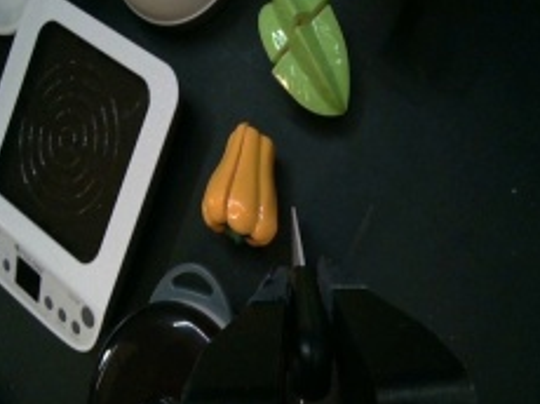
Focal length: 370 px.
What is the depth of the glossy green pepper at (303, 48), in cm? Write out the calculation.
Physical size ≈ 4.5 cm
Opposite edges: (272, 59), (341, 36)
Apparent size = sqrt((341 - 272)^2 + (59 - 36)^2) = 73 px
Depth = focal length * physical size / apparent size = 370 * 4.5 / 73 = 22.8 cm
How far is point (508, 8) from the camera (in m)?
0.235
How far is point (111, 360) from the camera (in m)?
0.226
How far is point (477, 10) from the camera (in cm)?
23.9
